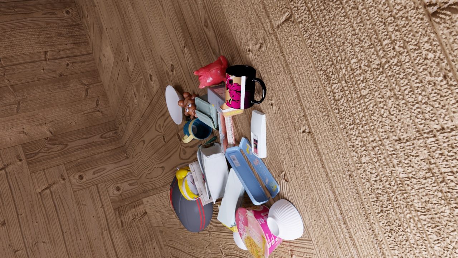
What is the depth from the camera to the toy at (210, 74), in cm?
101.3
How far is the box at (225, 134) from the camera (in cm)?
109.5
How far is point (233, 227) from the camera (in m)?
1.20
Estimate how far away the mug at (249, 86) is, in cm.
90.4
